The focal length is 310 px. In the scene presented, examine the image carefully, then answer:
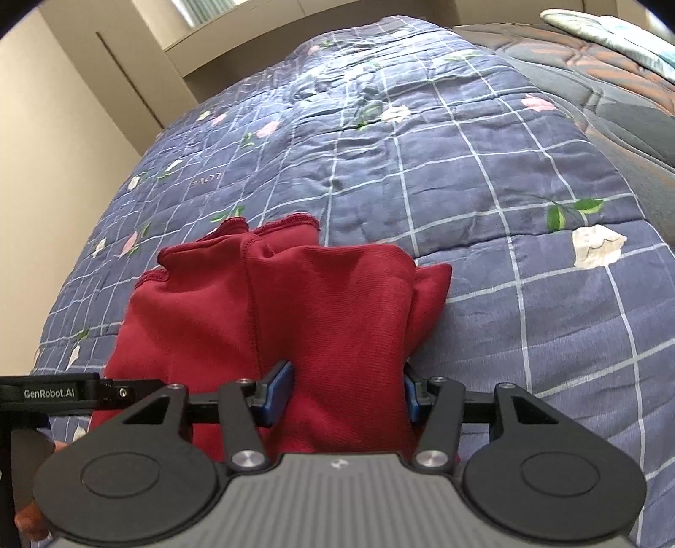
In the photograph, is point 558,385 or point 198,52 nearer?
point 558,385

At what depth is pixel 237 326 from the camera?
0.160 metres

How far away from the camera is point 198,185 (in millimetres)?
426

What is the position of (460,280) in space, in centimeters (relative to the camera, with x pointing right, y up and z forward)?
(7.1, 0.8, 17.8)

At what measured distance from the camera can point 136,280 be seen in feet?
1.123

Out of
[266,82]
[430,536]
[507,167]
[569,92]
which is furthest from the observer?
[266,82]

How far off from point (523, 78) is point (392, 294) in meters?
0.377

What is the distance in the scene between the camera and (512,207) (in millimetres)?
192

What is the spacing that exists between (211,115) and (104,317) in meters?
0.623

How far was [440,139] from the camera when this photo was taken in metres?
0.259

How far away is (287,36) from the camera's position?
49.88 inches

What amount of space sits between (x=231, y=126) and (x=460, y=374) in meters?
0.622

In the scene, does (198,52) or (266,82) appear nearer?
(266,82)

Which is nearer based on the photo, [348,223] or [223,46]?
[348,223]

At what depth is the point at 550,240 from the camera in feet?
0.552

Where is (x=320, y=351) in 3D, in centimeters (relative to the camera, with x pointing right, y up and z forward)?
(-0.9, -2.5, 13.5)

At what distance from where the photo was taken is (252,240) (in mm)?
194

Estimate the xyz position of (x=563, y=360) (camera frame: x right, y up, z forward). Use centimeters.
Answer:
(11.5, -3.5, 13.0)

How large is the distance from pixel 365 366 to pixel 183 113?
1.733 m

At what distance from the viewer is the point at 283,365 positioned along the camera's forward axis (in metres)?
0.129

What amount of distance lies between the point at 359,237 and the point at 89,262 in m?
0.561

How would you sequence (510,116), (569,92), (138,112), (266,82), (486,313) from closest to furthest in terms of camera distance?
(486,313) → (510,116) → (569,92) → (266,82) → (138,112)

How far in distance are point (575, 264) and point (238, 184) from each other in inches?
14.69
